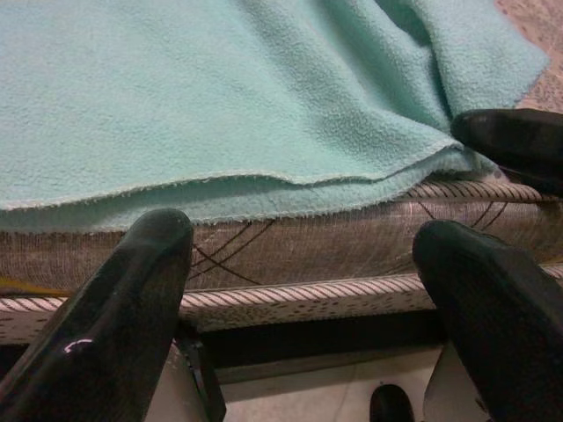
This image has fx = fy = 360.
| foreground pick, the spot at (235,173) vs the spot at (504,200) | spot at (235,173) |
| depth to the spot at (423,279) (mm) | 99 |
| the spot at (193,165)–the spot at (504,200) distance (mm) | 188 |
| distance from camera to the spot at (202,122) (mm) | 174 |
